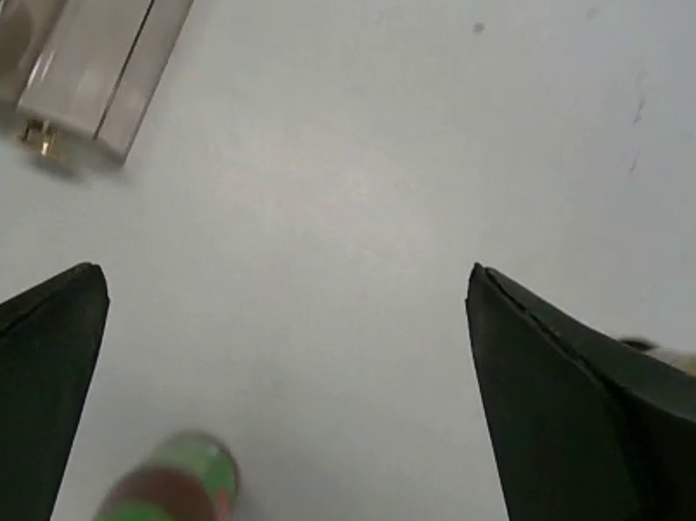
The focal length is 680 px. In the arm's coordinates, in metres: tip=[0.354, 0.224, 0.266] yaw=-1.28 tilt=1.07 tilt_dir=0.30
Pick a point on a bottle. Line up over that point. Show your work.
Bottle: pixel (161, 520)
Spot straight below the gripper: (311, 311)
Offset right in the picture ~ -0.052 m
Offset up in the picture ~ -0.082 m
Picture right, in the arm's axes = (cos(yaw), sin(yaw)) = (cos(-1.28), sin(-1.28)) = (0.287, -0.958)
Picture up, in the arm's axes = (-sin(yaw), cos(yaw)) = (0.958, 0.287)
Move = offset right * picture right + offset up * picture up = -0.052 * (0.287, -0.958) + (-0.082) * (0.958, 0.287) = (-0.093, 0.026) m
New position = tip + move = (0.354, 0.224) + (-0.093, 0.026) = (0.261, 0.250) m
Length of the move = sqrt((-0.093)**2 + 0.026**2) = 0.097 m
Already lined up (within 0.02 m)? 0.097 >= 0.02, so no
